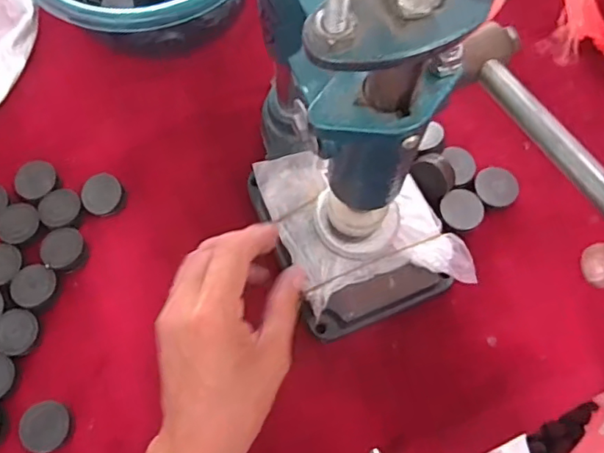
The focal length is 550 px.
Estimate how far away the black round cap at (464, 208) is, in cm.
42.2
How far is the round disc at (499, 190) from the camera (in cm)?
42.2
